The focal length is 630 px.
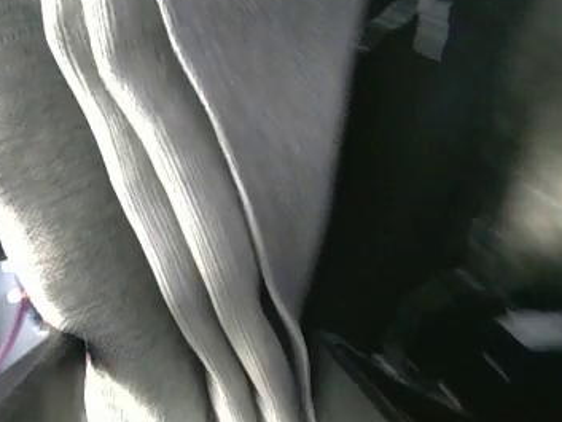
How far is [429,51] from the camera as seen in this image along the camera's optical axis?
0.128m

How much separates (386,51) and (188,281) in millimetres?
63

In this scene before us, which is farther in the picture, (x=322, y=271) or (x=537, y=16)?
(x=322, y=271)

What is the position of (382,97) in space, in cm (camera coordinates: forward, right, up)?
(13.9, 2.1, 2.4)

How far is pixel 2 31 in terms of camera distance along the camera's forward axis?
0.355ft

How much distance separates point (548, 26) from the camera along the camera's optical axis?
0.356 feet

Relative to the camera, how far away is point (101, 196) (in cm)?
12.5

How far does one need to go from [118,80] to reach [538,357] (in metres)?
0.089

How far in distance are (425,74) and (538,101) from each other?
2.5 centimetres

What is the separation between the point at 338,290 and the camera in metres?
0.159

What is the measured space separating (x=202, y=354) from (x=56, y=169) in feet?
0.160

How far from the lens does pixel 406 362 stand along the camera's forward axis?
0.467 feet

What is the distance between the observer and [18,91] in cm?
11.2

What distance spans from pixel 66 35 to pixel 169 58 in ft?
0.058

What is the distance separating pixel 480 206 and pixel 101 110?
72 mm

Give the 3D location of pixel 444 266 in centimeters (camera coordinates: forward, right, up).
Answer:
(13.1, 3.3, -1.2)

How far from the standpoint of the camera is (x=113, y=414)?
0.458 feet

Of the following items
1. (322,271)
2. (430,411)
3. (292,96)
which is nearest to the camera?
(430,411)

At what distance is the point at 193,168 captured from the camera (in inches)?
4.38

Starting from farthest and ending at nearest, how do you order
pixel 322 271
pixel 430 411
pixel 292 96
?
1. pixel 322 271
2. pixel 292 96
3. pixel 430 411

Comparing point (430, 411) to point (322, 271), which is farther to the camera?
point (322, 271)

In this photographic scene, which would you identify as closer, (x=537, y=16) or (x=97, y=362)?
(x=537, y=16)

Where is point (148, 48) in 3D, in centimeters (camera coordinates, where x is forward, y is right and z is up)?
(10.3, -2.2, 2.7)
